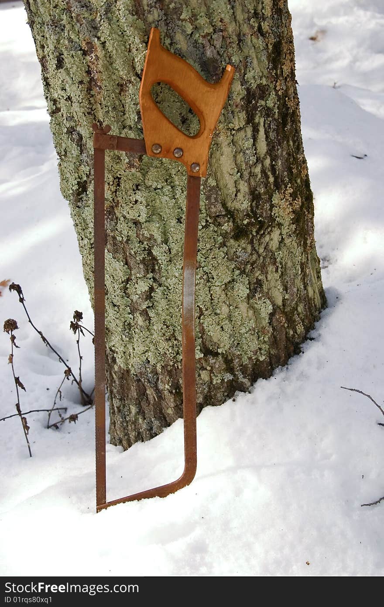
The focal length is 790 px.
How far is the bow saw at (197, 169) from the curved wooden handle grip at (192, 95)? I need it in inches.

3.8 in

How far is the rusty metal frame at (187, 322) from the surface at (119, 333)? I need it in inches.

6.9 in

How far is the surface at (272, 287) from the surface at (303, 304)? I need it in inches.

3.5 in

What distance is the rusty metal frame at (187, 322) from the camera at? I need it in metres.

1.106 m

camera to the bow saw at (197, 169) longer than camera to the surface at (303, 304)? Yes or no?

no

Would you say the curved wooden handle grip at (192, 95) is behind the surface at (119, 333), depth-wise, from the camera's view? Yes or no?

no

